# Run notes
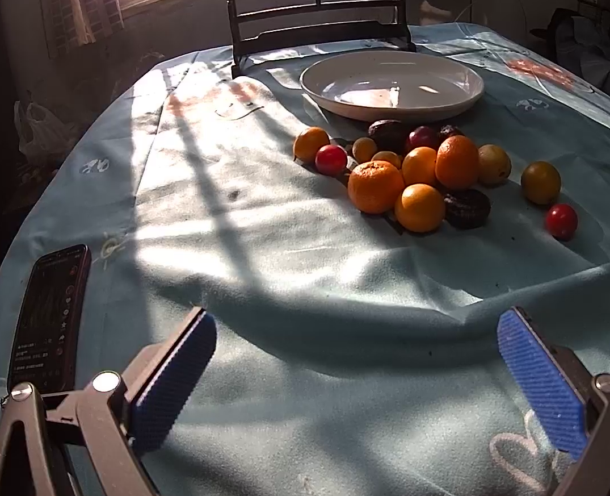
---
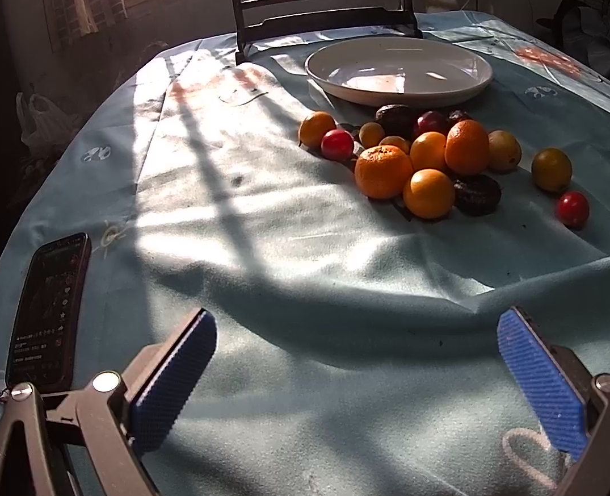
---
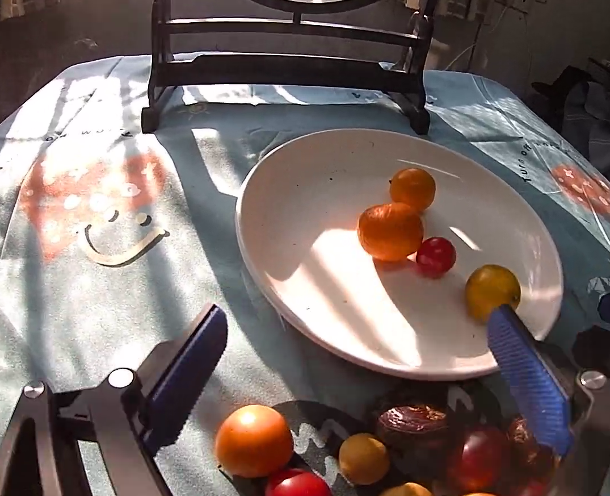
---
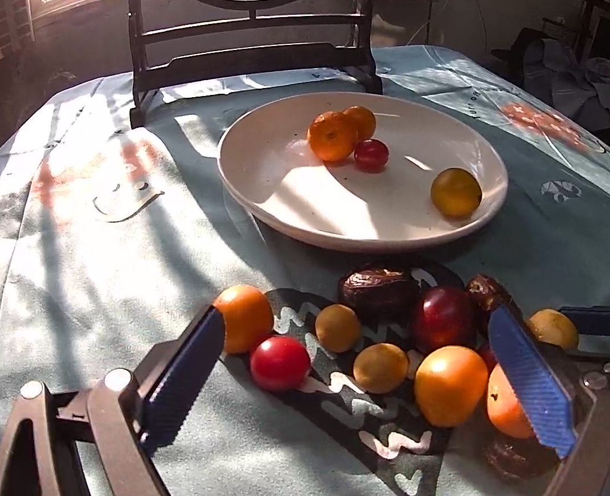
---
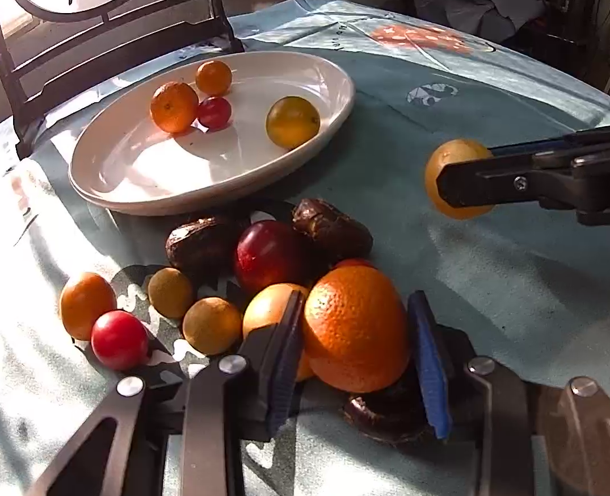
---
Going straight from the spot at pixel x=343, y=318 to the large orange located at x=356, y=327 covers 0.5 centimeters.
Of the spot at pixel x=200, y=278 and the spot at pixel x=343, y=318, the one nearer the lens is the spot at pixel x=343, y=318.
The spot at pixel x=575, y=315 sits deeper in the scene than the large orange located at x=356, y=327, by 3.5 centimeters.
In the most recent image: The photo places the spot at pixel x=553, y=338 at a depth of 13.5 centimeters.
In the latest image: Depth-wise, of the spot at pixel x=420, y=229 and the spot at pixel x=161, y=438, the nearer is the spot at pixel x=161, y=438.
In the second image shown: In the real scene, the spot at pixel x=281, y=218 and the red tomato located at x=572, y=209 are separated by 23.4 centimeters, point to point.
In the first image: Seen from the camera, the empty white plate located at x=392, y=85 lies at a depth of 46.2 centimeters.
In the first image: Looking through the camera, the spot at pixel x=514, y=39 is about 110.1 centimeters away.
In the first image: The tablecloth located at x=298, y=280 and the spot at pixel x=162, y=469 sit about 15.7 centimeters from each other.
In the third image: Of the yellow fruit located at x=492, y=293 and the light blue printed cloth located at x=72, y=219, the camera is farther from the light blue printed cloth.
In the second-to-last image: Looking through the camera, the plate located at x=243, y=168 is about 29.8 centimeters away.
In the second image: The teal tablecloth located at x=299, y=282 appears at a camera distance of 20.9 centimeters.
